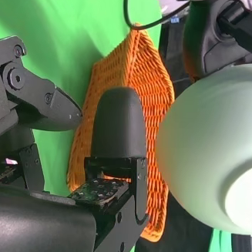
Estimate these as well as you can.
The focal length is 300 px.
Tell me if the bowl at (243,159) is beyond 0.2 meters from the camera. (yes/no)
Yes
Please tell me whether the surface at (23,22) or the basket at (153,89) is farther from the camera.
The basket at (153,89)
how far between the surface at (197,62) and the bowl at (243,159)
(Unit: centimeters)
Approx. 12.5 centimeters
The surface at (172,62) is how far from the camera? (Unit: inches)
Approx. 47.3 inches
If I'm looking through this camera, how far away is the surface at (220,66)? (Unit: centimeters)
Approx. 34.9 centimeters
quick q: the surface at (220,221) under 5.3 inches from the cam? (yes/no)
No
